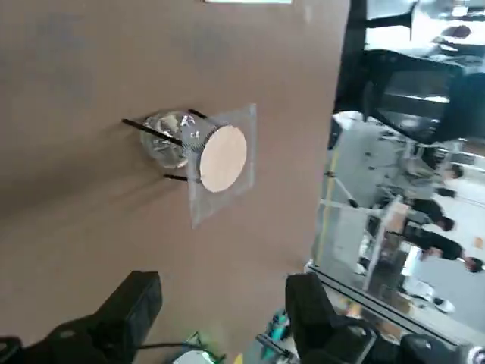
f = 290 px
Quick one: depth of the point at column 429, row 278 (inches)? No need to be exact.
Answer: 175
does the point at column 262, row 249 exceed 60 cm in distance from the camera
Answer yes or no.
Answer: yes
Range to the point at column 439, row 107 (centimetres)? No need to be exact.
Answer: 157
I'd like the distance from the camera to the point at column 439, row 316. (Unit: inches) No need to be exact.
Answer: 161
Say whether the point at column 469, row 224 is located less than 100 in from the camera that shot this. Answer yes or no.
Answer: no
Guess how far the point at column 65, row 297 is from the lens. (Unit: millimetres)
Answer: 393
